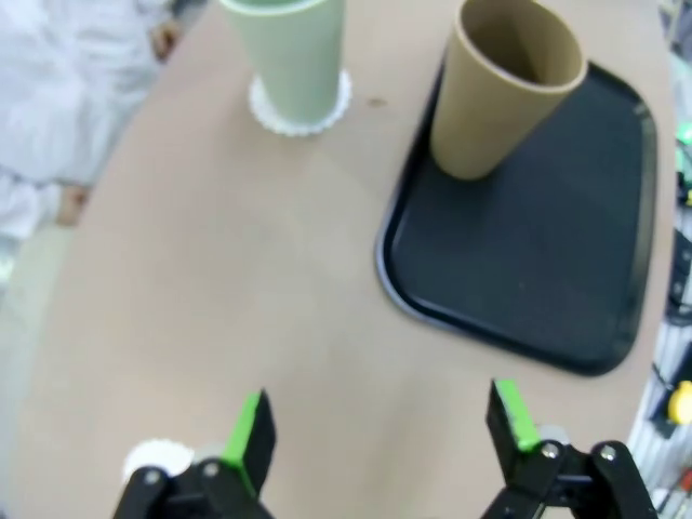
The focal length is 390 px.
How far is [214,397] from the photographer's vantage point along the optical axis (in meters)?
0.304

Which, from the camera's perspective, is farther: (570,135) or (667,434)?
(667,434)

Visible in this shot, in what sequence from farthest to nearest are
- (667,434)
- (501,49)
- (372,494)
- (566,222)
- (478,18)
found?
1. (667,434)
2. (566,222)
3. (372,494)
4. (501,49)
5. (478,18)

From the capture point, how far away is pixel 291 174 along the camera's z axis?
0.338 m

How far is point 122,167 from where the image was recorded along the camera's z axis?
0.342 metres

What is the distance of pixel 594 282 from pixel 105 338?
1.483 feet

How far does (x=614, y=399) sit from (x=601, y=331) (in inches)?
2.76

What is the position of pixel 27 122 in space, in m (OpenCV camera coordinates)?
(-0.408, -0.183, 0.356)

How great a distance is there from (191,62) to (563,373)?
1.584 ft

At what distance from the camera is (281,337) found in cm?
31.3

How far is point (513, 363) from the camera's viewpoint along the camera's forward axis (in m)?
0.310

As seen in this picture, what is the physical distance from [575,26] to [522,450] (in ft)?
1.701

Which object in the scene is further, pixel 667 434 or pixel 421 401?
pixel 667 434

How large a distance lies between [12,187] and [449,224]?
0.575 metres

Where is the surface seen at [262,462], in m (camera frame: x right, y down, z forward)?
(-0.025, 0.057, 0.104)

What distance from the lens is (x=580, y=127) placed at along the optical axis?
0.344 metres

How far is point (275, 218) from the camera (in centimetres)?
33.1

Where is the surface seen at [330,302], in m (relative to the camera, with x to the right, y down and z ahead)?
(-0.015, 0.029, 0.319)

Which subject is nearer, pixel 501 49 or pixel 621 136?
pixel 501 49

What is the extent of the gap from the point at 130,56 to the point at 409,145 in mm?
428

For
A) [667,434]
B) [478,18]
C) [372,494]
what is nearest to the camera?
[478,18]

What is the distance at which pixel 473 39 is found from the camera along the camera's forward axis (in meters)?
0.245

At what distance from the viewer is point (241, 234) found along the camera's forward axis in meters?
0.329
